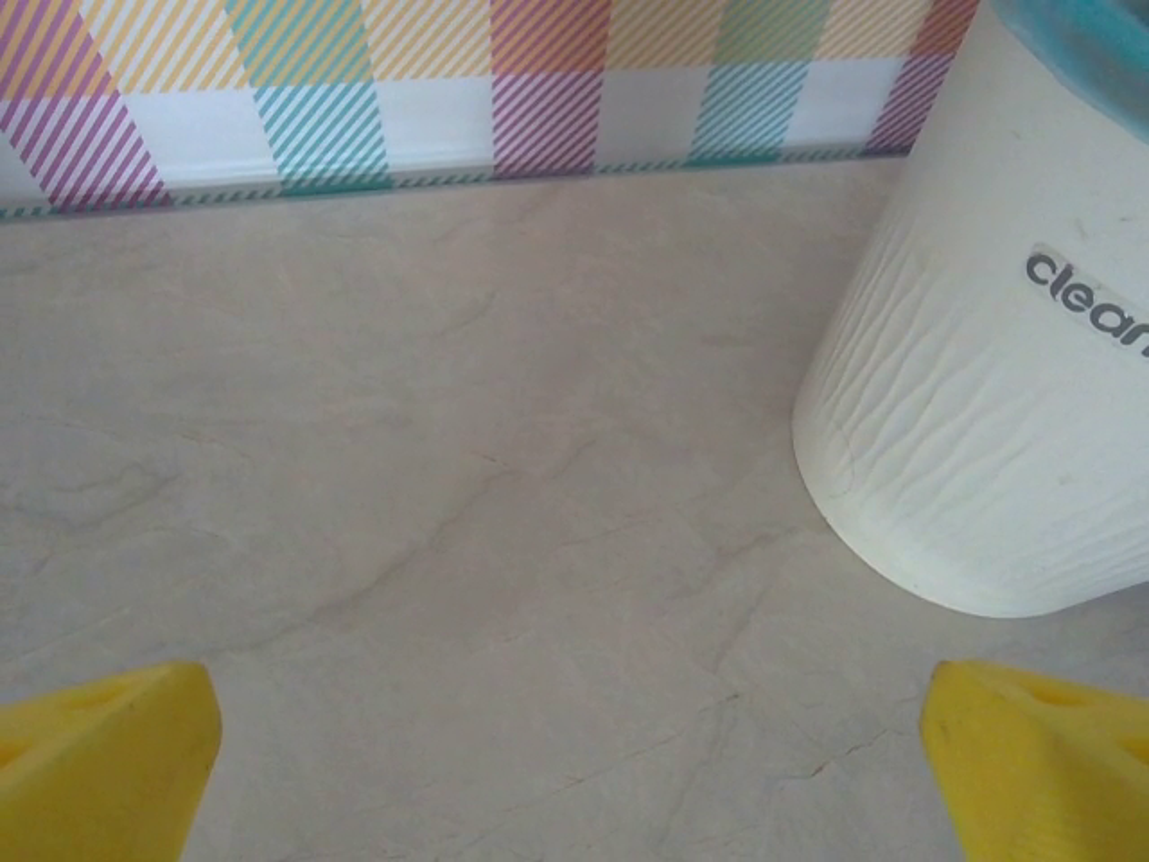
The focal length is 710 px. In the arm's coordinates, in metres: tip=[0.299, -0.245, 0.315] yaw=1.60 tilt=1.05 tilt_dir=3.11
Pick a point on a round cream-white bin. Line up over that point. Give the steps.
Round cream-white bin: at (972, 412)
Spot straight below the gripper: (505, 846)
Gap right in the picture ≈ 0.185 m
Gap up in the picture ≈ 0.148 m
Picture right, in the arm's axes = (cos(yaw), sin(yaw)) = (cos(1.60), sin(1.60)) = (-0.029, 1.000)
Picture up, in the arm's axes = (-sin(yaw), cos(yaw)) = (-1.000, -0.029)
Move = gap right * picture right + gap up * picture up = 0.185 * (-0.029, 1.000) + 0.148 * (-1.000, -0.029) = (-0.153, 0.181) m
New position = tip + move = (0.299, -0.245) + (-0.153, 0.181) = (0.146, -0.064) m
Distance to move = sqrt((-0.153)^2 + 0.181^2) = 0.237 m
Lined up already (within 0.02 m)? 0.237 >= 0.02, so no
